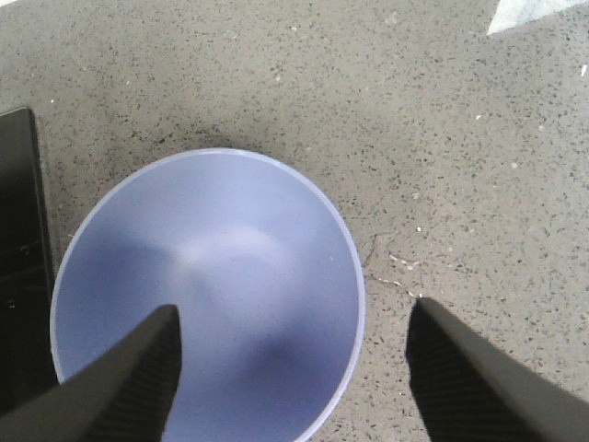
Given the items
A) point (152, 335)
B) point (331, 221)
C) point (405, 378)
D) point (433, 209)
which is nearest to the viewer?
point (152, 335)

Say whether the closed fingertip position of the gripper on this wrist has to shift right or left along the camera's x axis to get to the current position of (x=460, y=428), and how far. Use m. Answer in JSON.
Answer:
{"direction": "right", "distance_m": 0.030}

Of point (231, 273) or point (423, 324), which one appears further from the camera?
point (231, 273)

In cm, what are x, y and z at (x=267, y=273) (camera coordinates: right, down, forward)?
(-1.9, 3.9, 28.4)

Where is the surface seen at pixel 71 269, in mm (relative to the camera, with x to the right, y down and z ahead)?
(-115, 29, 231)

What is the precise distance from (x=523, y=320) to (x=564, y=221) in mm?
66

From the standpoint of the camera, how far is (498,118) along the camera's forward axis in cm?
29.8

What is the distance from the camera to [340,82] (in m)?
0.32

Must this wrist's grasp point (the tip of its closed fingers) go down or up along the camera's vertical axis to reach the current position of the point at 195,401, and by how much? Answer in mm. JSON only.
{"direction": "down", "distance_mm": 68}

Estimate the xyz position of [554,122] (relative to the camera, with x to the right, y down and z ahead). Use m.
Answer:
(0.165, -0.058, 0.293)

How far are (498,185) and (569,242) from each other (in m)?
0.05

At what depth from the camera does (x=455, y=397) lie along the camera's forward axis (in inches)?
3.49

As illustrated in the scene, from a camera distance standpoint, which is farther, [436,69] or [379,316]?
[436,69]

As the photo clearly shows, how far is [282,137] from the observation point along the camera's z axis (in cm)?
31.6

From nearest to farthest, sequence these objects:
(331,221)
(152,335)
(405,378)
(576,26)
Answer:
(152,335), (331,221), (405,378), (576,26)

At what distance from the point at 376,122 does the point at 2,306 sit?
11.06 inches

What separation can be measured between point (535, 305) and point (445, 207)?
0.247 ft

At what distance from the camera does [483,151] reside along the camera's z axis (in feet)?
0.96

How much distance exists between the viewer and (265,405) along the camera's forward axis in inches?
9.22

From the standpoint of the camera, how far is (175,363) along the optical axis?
0.350 ft

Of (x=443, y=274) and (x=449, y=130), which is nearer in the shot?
(x=443, y=274)

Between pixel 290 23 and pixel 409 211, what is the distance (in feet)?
0.56

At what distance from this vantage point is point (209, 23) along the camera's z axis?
0.36 m

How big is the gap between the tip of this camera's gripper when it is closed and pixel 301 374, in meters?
0.13

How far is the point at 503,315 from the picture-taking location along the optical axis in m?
0.26

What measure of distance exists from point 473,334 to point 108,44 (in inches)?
14.31

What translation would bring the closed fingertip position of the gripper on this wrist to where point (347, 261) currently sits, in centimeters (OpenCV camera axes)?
(2.4, -0.7, 10.8)
